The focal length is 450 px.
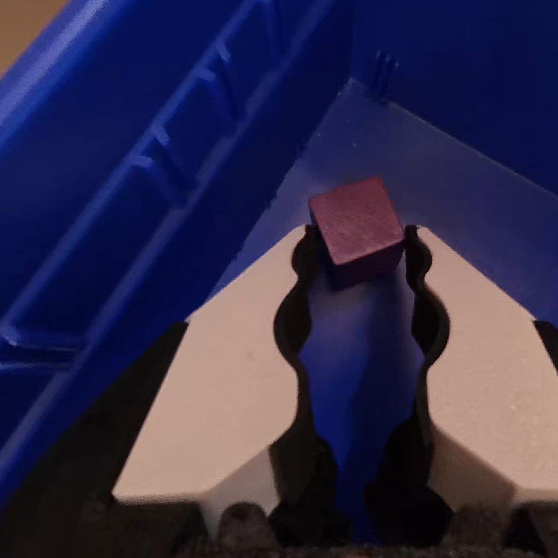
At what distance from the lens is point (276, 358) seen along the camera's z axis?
8.7 cm

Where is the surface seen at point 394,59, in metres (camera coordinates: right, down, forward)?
(0.043, -0.079, 0.155)

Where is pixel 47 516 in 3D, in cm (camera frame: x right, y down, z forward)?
(-2.9, 3.2, 6.8)

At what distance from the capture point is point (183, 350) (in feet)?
0.30

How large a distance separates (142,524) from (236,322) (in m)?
0.04

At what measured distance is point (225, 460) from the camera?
0.07 meters

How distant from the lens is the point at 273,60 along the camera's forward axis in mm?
123

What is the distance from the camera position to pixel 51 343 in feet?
0.34

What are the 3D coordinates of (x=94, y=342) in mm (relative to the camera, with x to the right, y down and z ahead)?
(-42, 15, 119)

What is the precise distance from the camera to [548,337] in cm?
8.0

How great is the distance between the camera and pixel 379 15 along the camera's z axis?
0.469ft

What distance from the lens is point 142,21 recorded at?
0.08 m

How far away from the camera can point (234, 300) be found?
104 millimetres
